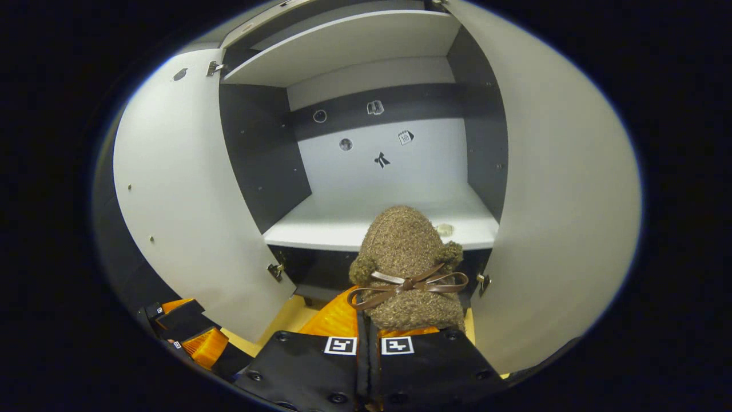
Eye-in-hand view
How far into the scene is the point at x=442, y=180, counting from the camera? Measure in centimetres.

48.0

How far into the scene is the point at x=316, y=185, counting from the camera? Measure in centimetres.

59.4

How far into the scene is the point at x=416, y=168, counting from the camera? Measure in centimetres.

48.5

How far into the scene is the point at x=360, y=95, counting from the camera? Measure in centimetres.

41.1

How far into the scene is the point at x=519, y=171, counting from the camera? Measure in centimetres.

14.6

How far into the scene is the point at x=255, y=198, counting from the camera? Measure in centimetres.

35.9

